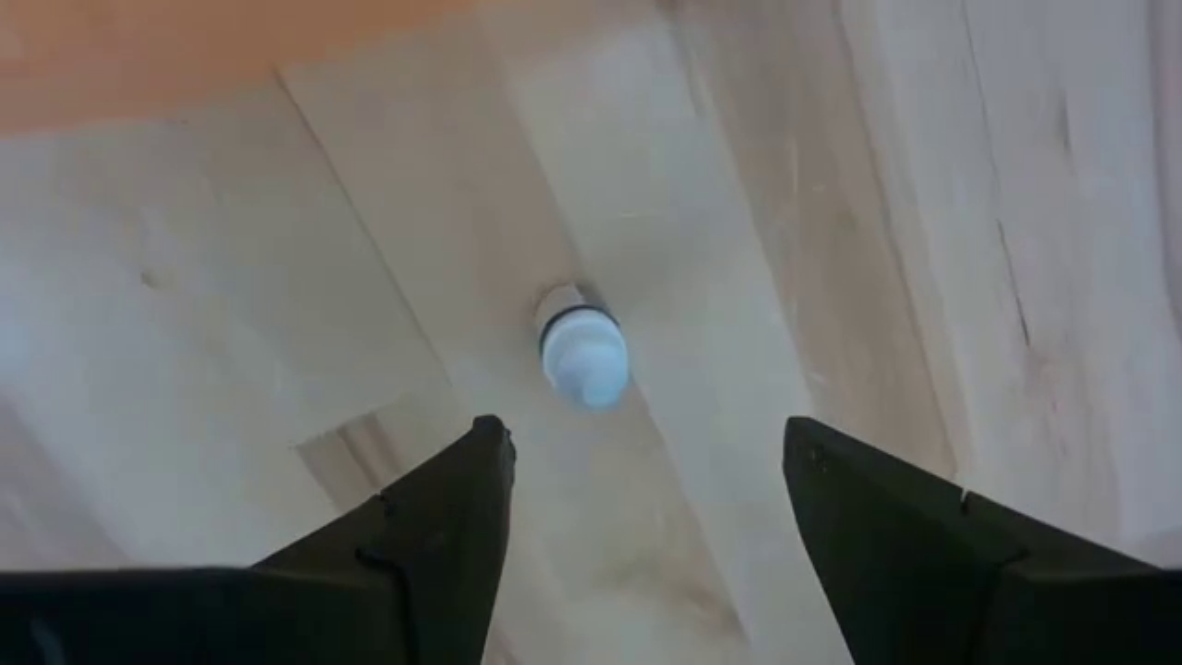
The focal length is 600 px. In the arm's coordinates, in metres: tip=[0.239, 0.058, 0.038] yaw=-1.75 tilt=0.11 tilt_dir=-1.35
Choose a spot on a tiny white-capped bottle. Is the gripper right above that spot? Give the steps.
Tiny white-capped bottle: at (582, 346)
Going straight down, the gripper lands at: (628, 379)
Offset right in the image ≈ -0.011 m
Offset up in the image ≈ 0.008 m
Image right, in the arm's axes = (cos(yaw), sin(yaw)) = (cos(-1.75), sin(-1.75)) = (-0.178, -0.984)
Image up, in the arm's axes = (-sin(yaw), cos(yaw)) = (0.984, -0.178)
Move = offset right · image right + offset up · image up = -0.011 · (-0.178, -0.984) + 0.008 · (0.984, -0.178) = (0.010, 0.009) m
Goal = tip + move = (0.239, 0.058) + (0.010, 0.009) = (0.249, 0.067) m
Length of the move = √(0.010² + 0.009²) = 0.013 m
Lined up (within 0.02 m)? 0.013 < 0.02, so yes
